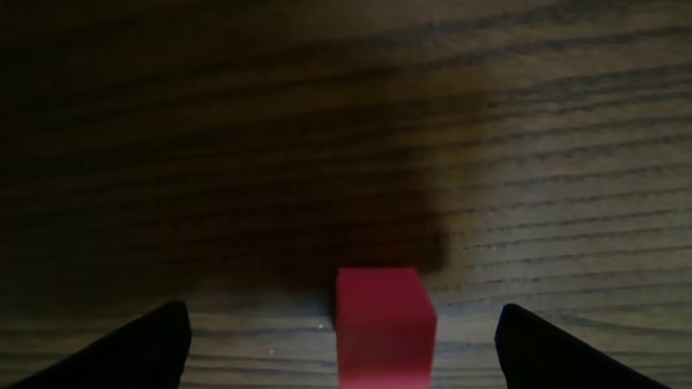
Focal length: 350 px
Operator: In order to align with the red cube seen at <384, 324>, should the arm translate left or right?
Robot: right
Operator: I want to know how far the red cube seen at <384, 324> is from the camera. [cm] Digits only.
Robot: 9.1
